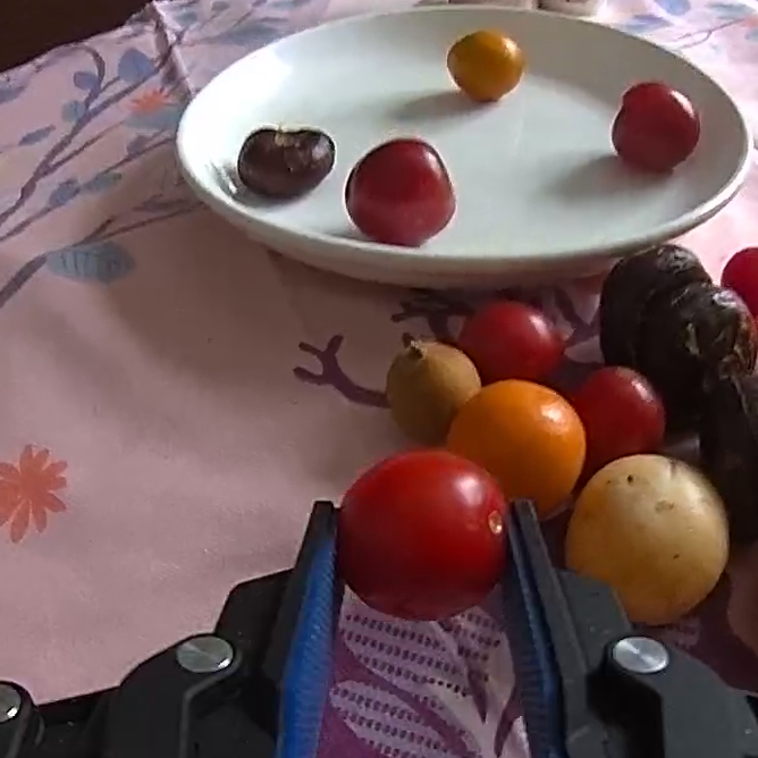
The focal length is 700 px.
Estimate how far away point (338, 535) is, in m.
0.114
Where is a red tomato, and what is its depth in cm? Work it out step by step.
Pixel: (424, 531)
Edge pixels: (423, 449), (423, 620)
Size in the image = 620 - 449 = 171 px
Physical size ≈ 2.9 cm
Distance = focal length * physical size / size in the image = 700 * 2.9 / 171 = 11.9 cm
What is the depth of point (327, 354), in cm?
23.4
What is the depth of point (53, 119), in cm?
39.3
